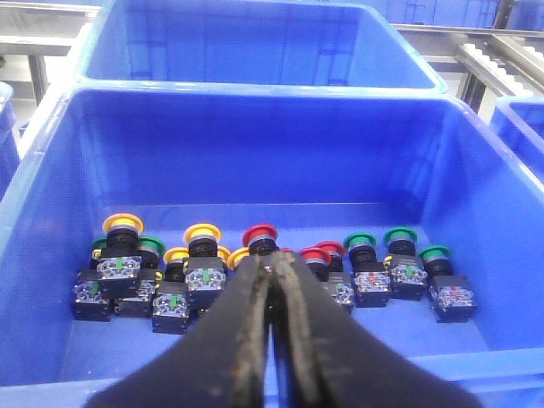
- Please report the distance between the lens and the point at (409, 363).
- Estimated at 2.8 inches.
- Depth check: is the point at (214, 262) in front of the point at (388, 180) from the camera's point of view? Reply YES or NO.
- YES
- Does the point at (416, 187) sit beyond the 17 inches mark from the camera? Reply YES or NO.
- YES
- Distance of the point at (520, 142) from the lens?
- 18.2 inches.
